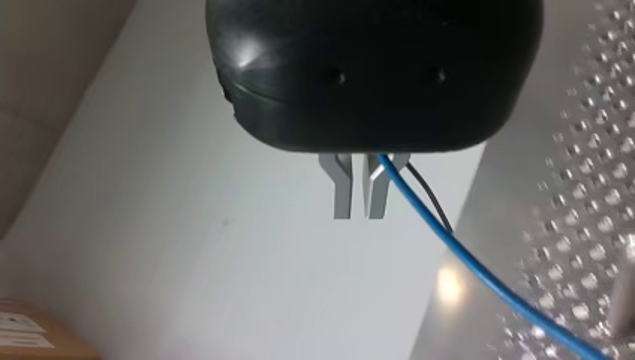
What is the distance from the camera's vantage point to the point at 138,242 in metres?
1.548

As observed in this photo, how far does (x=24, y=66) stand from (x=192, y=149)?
0.887m

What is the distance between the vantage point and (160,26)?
2031 millimetres

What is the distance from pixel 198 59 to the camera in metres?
1.799

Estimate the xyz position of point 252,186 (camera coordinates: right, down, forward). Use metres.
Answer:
(-0.217, -0.023, 1.402)

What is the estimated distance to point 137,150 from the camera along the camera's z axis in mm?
1757

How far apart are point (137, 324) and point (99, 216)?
509mm

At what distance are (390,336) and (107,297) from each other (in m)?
0.990

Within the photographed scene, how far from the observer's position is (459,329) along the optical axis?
315 millimetres

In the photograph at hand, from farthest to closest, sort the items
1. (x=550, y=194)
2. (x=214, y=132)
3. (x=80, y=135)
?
(x=80, y=135) > (x=214, y=132) > (x=550, y=194)

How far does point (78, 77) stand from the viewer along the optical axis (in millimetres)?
2061

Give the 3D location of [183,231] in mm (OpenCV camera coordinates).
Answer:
(-449, 121, 1470)

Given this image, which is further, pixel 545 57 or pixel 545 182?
pixel 545 57

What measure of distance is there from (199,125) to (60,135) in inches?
32.98

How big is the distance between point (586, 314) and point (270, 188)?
44.59 inches

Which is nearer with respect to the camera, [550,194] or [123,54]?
[550,194]

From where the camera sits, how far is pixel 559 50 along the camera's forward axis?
366 millimetres

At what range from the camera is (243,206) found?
1389 millimetres

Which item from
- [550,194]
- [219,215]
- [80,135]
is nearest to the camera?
[550,194]

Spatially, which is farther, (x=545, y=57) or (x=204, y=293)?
(x=204, y=293)

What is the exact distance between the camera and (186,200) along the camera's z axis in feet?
4.983

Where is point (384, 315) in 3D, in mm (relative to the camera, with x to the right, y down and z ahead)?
(142, 280, 1050)

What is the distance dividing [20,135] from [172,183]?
0.841 meters
